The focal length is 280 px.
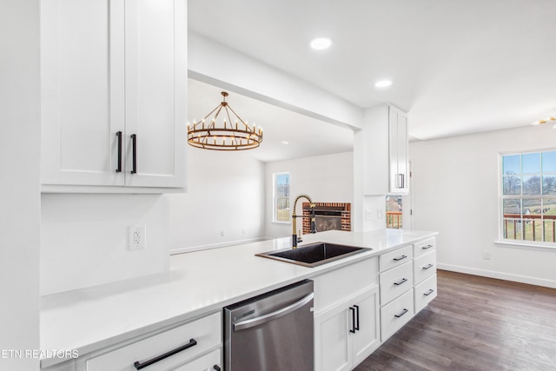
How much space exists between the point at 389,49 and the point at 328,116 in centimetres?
94

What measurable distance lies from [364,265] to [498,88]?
223cm

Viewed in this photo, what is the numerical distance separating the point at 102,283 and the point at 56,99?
86cm

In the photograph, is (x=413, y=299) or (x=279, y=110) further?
(x=279, y=110)

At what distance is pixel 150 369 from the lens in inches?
38.2

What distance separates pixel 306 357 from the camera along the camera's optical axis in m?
1.55

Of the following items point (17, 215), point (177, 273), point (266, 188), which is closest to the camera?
point (17, 215)

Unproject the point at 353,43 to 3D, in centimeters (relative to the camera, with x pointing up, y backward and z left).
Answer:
(99, -199, -53)

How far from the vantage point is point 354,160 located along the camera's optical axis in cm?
356

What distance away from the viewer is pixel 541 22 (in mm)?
1724

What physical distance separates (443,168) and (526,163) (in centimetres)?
109

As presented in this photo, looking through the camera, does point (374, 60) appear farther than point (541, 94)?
No

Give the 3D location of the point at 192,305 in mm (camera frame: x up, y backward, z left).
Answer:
(-469, -1113, 335)

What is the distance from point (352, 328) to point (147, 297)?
136 centimetres

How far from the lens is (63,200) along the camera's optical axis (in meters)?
1.31

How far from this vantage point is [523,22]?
1.73 m

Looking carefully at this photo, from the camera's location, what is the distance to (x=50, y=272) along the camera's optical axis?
126cm

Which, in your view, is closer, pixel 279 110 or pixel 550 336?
pixel 550 336

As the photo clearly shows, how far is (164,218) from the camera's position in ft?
5.32

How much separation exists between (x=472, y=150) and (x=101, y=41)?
17.2 feet

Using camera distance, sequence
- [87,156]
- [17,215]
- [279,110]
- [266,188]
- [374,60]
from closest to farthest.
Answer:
[17,215] < [87,156] < [374,60] < [279,110] < [266,188]

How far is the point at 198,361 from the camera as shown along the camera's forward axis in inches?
43.3

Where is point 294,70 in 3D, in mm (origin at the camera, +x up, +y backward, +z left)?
(959, -2381, -134)
